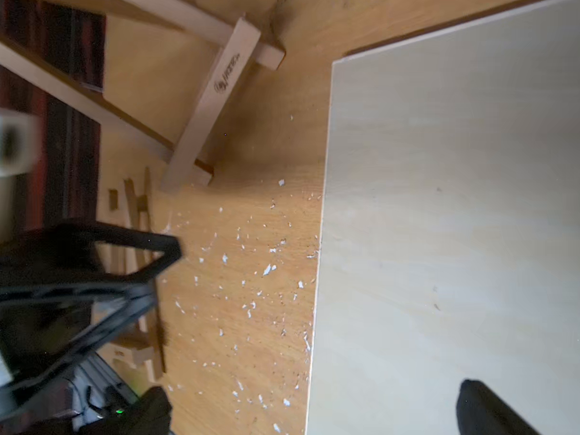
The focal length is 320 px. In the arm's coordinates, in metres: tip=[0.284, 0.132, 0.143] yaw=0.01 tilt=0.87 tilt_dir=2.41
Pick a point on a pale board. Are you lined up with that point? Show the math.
Pale board: pixel (542, 228)
Spot straight below the gripper: (458, 326)
Error right in the picture ≈ 0.044 m
Error up in the picture ≈ 0.053 m
Picture right, in the arm's axes = (cos(yaw), sin(yaw)) = (cos(0.01), sin(0.01)) = (1.000, 0.010)
Picture up, in the arm's axes = (-sin(yaw), cos(yaw)) = (-0.010, 1.000)
Move = error right × picture right + error up × picture up = 0.044 × (1.000, 0.010) + 0.053 × (-0.010, 1.000) = (0.043, 0.053) m
New position = tip + move = (0.284, 0.132) + (0.043, 0.053) = (0.327, 0.185) m
Length of the move = √(0.043² + 0.053²) = 0.068 m
Lined up (within 0.02 m)? 0.068 ≥ 0.02, so no
